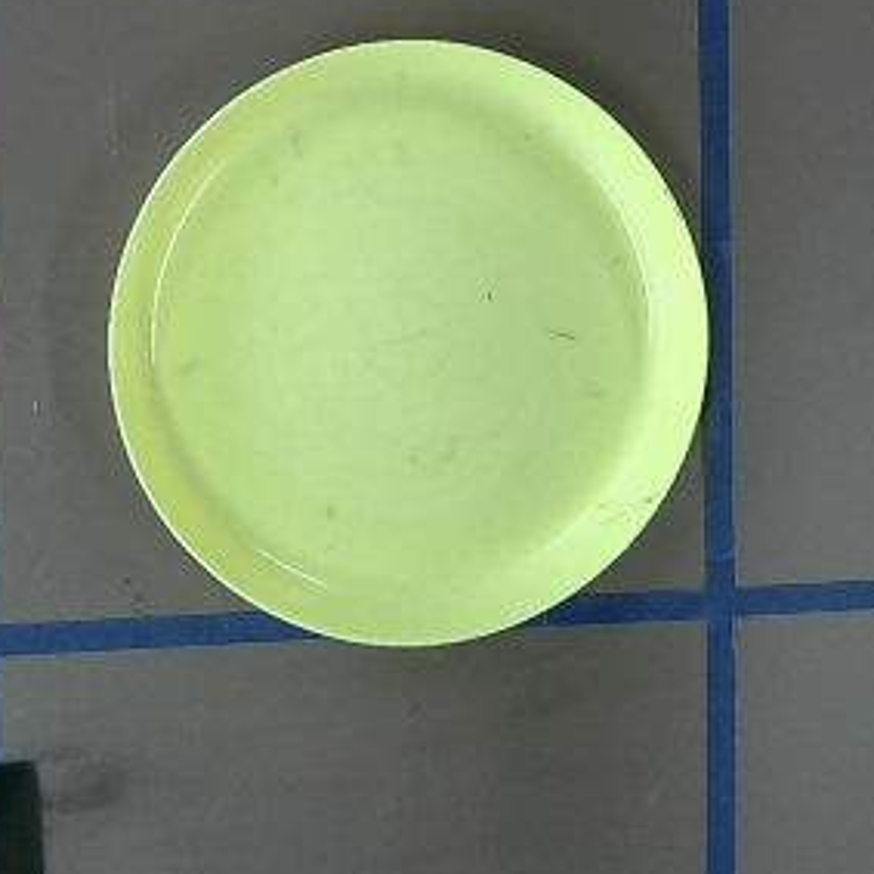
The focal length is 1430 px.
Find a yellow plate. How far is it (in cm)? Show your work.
Position in the image: (409, 328)
Opposite edges: (407, 41), (407, 643)
Size in the image = 643 - 41 = 602 px
True size ≈ 18.6 cm
Depth = focal length × true size / size in the image = 1430 × 18.6 / 602 = 44.2 cm
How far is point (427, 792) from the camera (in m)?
0.460
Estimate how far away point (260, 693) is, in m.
0.451
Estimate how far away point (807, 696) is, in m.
0.475
